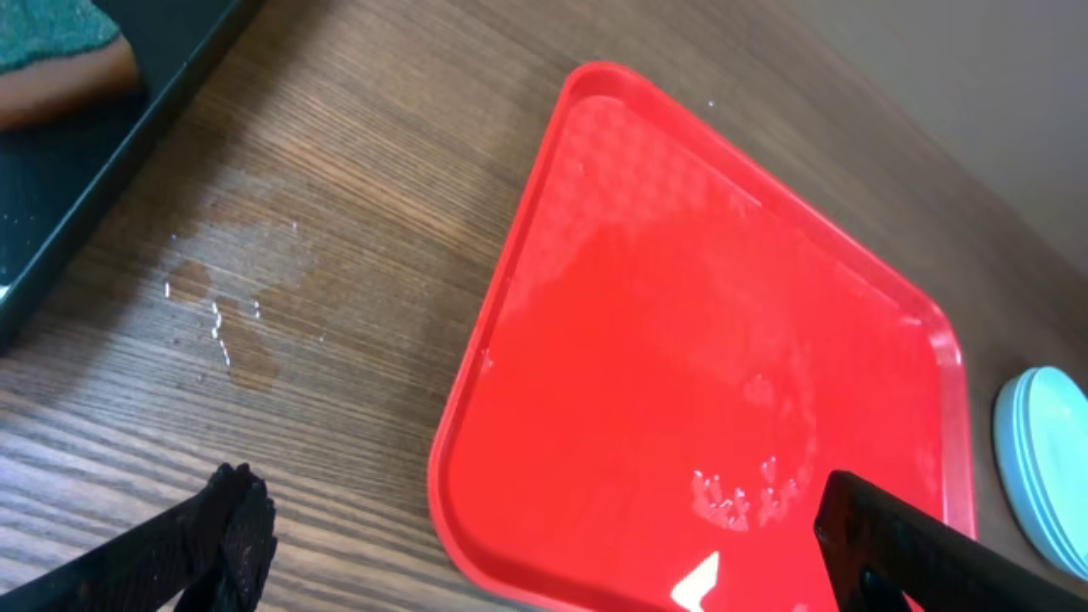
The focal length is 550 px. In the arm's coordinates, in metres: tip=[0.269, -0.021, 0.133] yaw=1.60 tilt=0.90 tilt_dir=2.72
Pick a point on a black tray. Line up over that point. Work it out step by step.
Black tray: at (70, 160)
Where the gripper would land: (362, 496)
Offset right in the image ≈ -0.116 m
Offset up in the image ≈ 0.112 m
Image right, in the arm's axes = (cos(yaw), sin(yaw)) = (cos(1.60), sin(1.60)) = (-0.029, 1.000)
Image up, in the arm's axes = (-sin(yaw), cos(yaw)) = (-1.000, -0.029)
Move = offset right × image right + offset up × image up = -0.116 × (-0.029, 1.000) + 0.112 × (-1.000, -0.029) = (-0.109, -0.119) m
New position = tip + move = (0.269, -0.021) + (-0.109, -0.119) = (0.160, -0.140) m
Length of the move = √((-0.109)² + (-0.119)²) = 0.161 m
Lined up already (within 0.02 m)? 0.161 ≥ 0.02, so no
